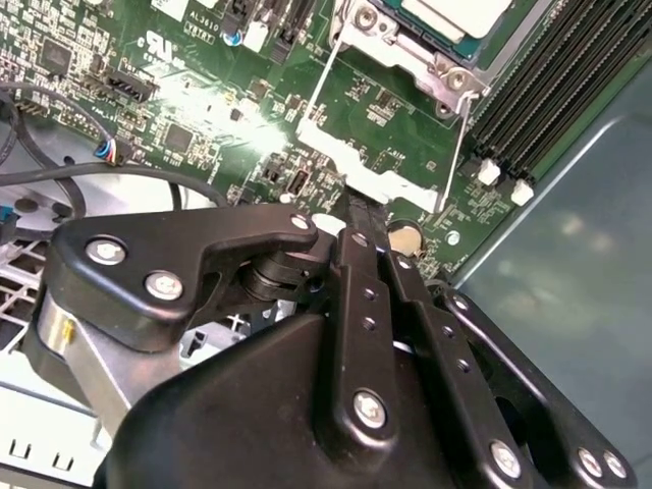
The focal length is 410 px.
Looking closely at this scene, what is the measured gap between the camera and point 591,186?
173 mm

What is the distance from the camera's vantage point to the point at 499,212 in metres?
0.209

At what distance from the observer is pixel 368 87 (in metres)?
0.178

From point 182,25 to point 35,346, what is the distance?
0.141 m

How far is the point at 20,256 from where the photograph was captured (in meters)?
0.196

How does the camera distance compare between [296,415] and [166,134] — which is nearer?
[296,415]

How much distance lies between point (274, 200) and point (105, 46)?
0.099 m

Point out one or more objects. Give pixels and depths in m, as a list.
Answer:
- cpu cover [393, 42]: 0.163 m

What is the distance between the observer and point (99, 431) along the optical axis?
0.574 feet

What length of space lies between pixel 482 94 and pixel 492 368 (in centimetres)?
12.2

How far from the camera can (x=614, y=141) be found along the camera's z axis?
17.1cm

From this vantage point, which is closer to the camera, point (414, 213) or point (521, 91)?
point (521, 91)

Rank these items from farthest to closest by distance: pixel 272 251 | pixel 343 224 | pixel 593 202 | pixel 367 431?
pixel 593 202 → pixel 343 224 → pixel 272 251 → pixel 367 431

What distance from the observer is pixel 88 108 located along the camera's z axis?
0.183 metres

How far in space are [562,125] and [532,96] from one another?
2.2cm

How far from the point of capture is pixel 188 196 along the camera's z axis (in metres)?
0.220

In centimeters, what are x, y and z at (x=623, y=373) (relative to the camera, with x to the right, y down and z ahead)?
(11.8, 5.2, 15.8)

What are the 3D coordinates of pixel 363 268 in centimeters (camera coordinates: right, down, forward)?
(1.0, 0.7, 10.9)
